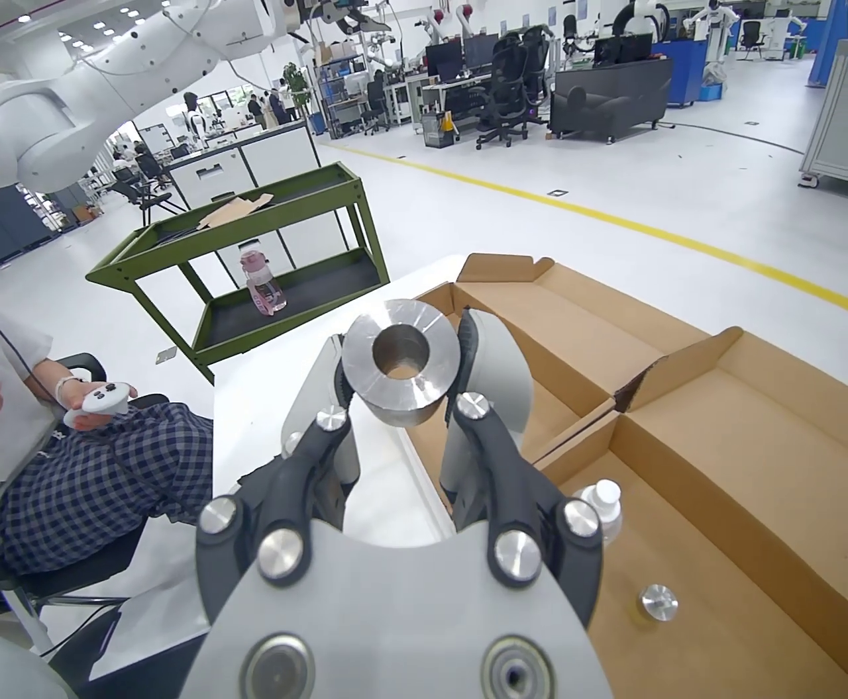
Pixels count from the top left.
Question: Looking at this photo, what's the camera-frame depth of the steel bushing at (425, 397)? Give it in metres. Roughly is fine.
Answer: About 0.10 m

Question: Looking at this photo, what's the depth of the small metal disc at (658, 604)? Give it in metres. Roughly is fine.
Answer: About 0.22 m

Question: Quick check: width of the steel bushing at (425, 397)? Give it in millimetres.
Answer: About 39 mm

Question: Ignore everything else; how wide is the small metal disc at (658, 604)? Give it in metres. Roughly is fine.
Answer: About 0.03 m

